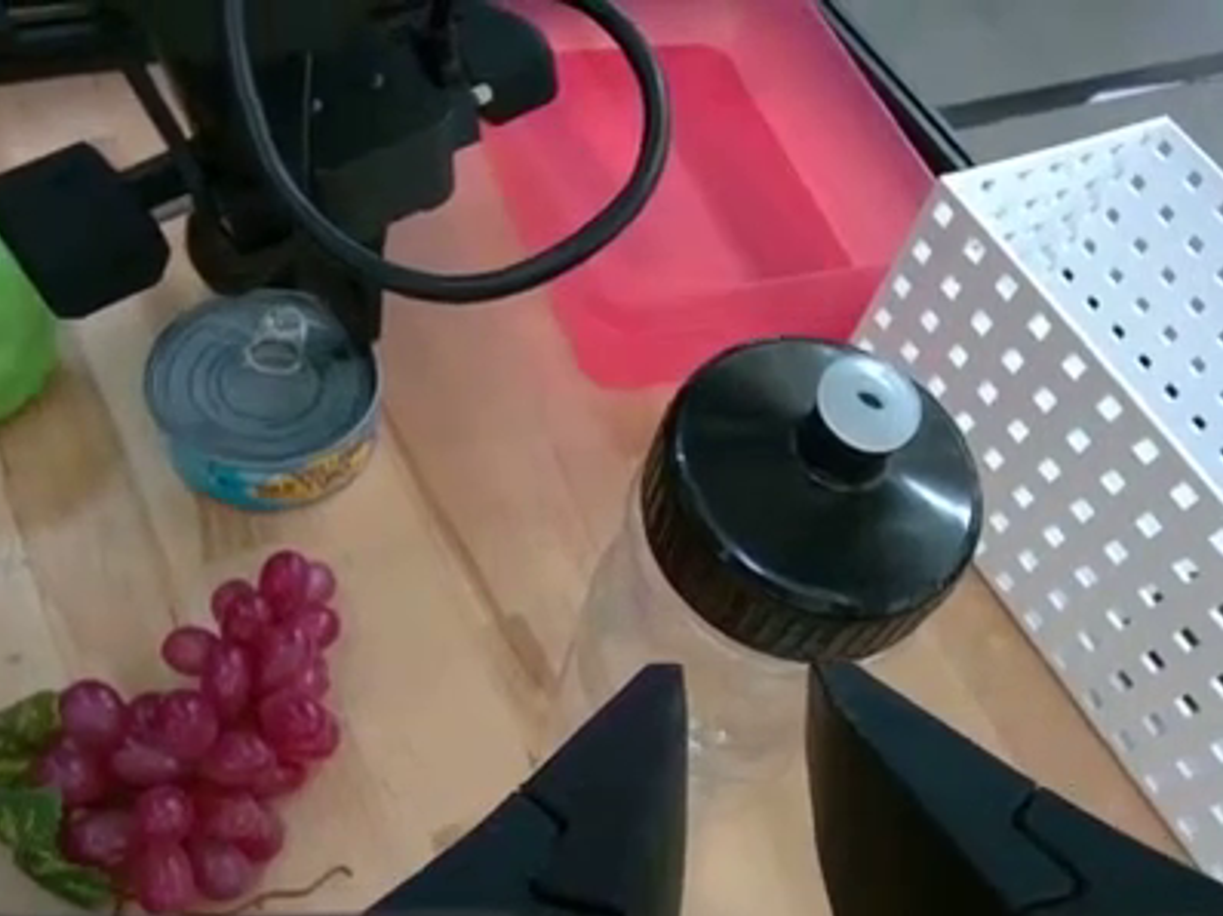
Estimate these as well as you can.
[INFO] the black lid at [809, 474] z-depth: 7.4 in
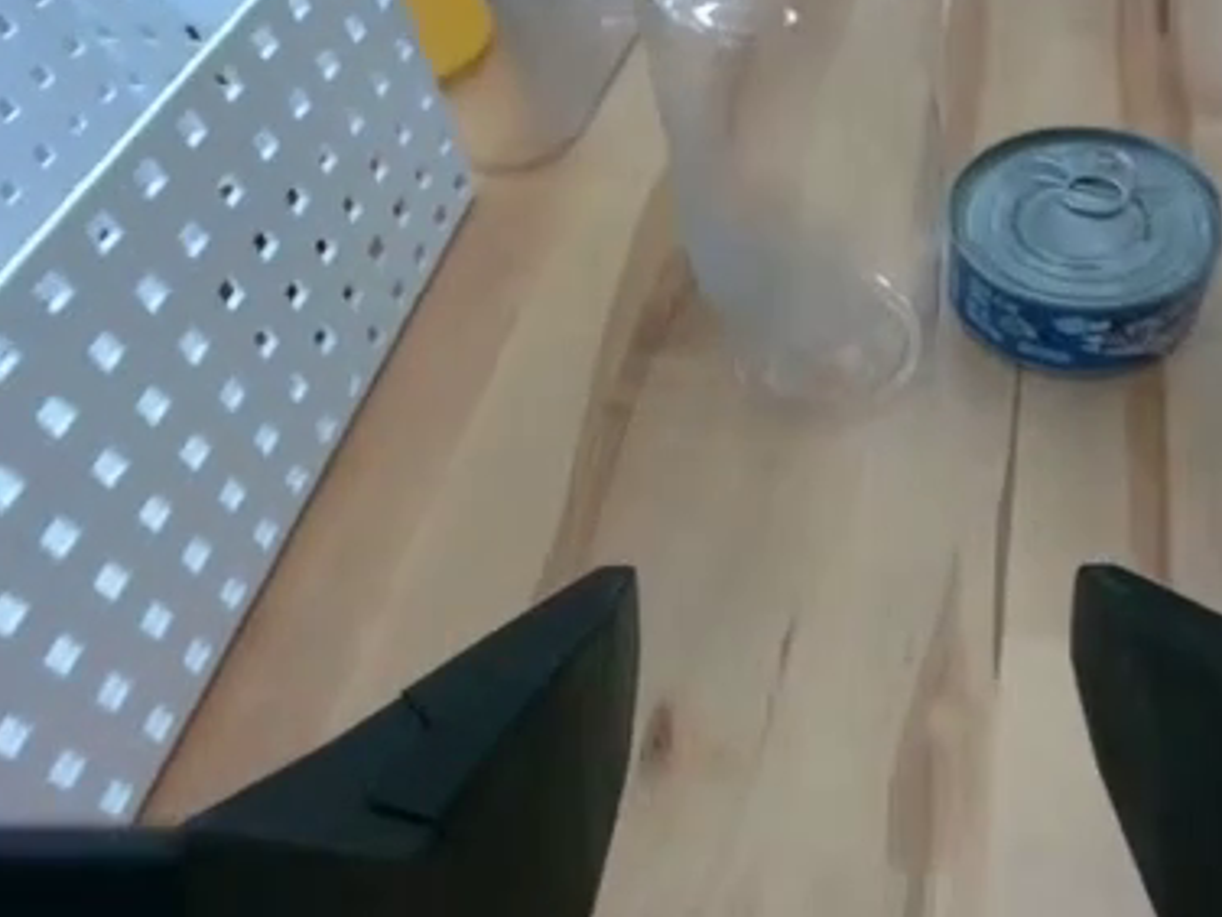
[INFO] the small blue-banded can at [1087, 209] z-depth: 13.0 in
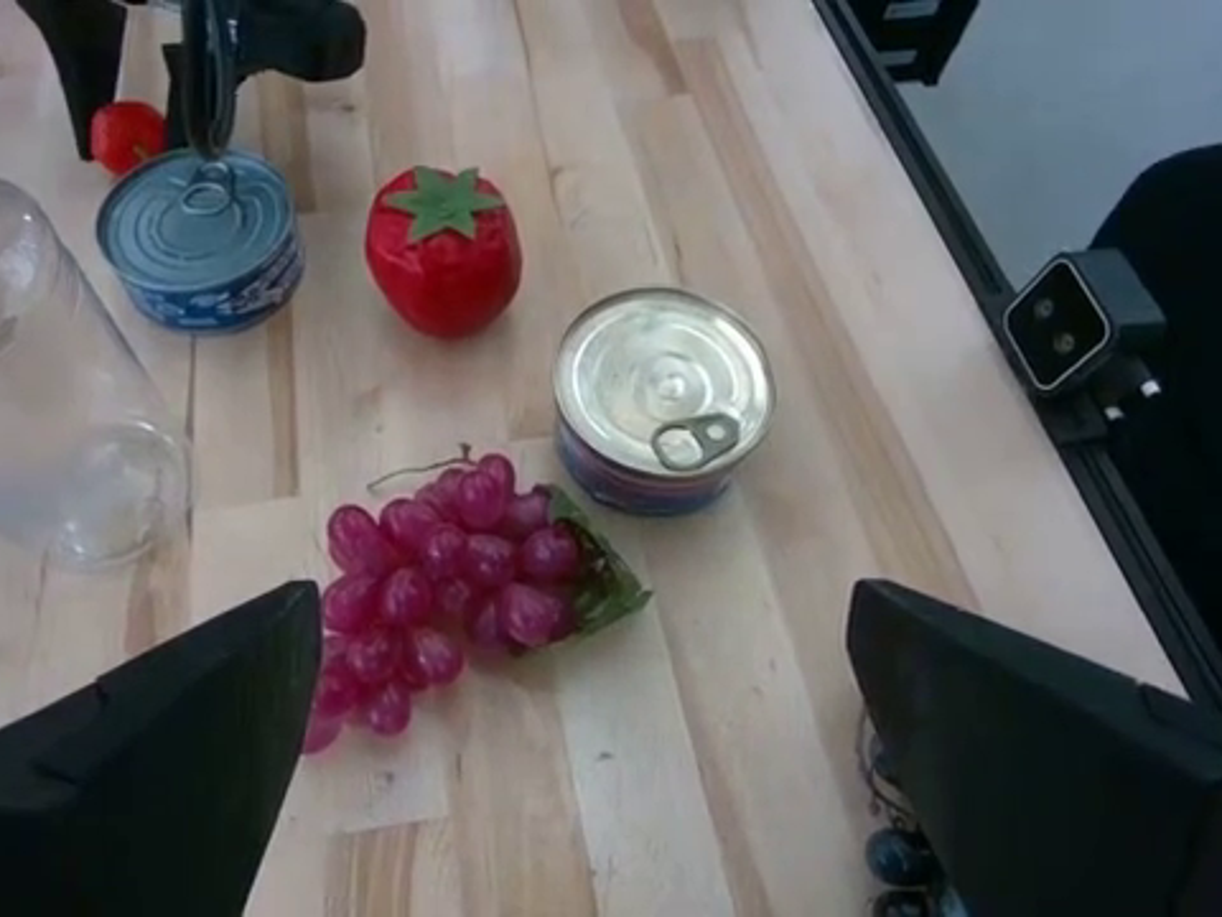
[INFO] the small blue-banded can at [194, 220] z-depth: 14.1 in
